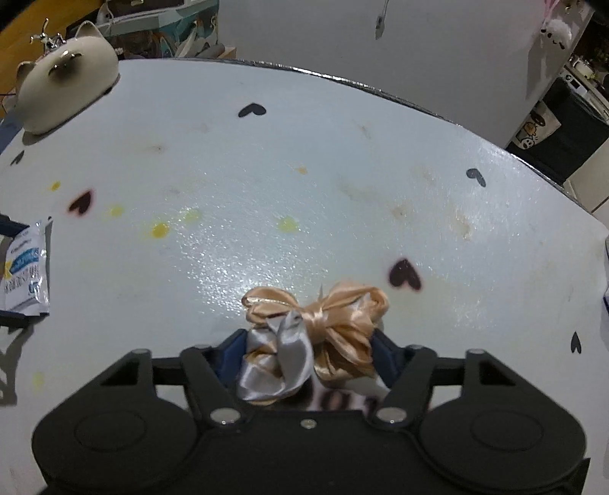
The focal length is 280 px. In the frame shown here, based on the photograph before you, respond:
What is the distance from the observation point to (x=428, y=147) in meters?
0.276

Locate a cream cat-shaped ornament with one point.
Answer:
(65, 88)

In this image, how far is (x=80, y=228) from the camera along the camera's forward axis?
0.604 ft

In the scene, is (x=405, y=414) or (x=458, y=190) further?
(x=458, y=190)

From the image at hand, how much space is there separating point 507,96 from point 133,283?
1088 millimetres

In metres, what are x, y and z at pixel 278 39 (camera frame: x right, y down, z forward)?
(-0.112, -0.769, 0.736)

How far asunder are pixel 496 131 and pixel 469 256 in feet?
3.015

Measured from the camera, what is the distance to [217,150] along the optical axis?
0.234 meters

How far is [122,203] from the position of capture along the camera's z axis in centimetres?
19.9

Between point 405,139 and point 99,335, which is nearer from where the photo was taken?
point 99,335

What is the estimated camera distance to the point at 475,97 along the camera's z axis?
71.1 centimetres

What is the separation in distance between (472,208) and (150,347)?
0.992 ft

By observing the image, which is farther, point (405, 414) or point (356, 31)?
point (356, 31)

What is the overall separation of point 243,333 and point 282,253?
0.272 feet

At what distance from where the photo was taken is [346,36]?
26.81 inches

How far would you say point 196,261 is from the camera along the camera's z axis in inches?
7.40

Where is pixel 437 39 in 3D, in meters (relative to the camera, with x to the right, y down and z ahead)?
(0.387, -0.685, 0.591)

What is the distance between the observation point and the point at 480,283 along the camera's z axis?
211 mm
